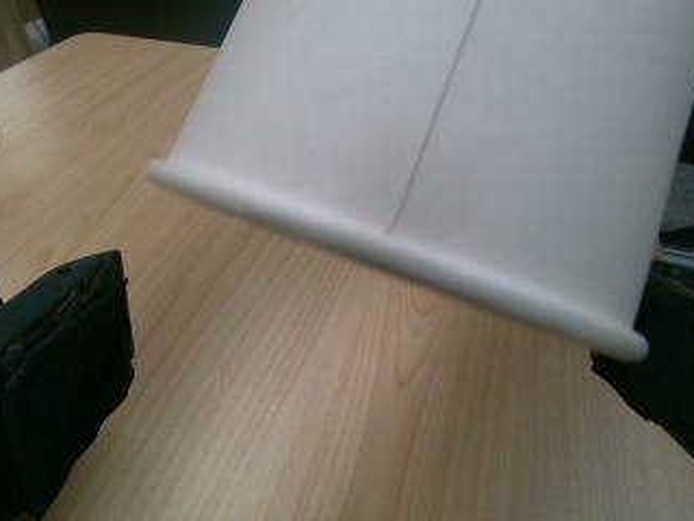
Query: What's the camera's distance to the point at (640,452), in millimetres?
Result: 205 millimeters
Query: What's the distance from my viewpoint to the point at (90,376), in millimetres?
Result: 73 millimeters
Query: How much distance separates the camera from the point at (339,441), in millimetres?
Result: 200 millimeters
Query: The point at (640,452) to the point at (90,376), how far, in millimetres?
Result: 219 millimeters
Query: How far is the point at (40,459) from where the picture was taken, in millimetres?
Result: 63 millimeters
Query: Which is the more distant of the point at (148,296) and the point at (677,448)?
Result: the point at (148,296)
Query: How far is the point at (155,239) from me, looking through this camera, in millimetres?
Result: 284 millimeters
